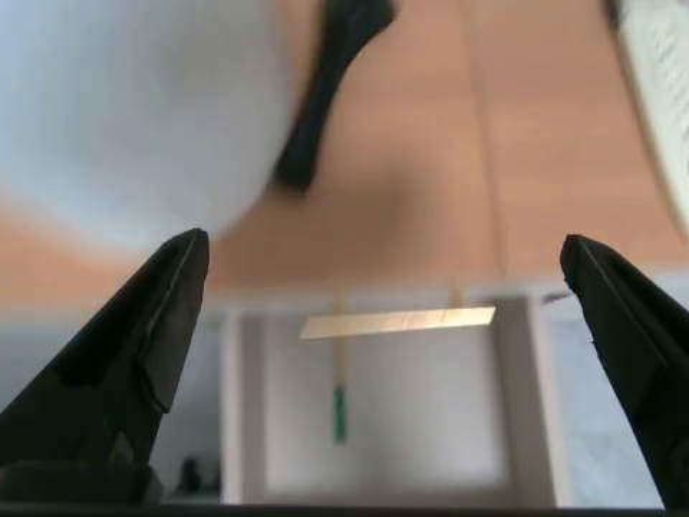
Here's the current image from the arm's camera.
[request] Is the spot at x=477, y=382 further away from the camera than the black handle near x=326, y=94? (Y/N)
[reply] Y
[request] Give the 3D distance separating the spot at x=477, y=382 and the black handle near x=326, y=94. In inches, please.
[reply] around 18.2 in
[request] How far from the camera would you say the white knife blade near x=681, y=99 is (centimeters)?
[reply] around 26.6 cm
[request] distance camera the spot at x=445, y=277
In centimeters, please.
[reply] around 24.8 cm
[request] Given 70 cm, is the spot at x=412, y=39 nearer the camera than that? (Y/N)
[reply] Y
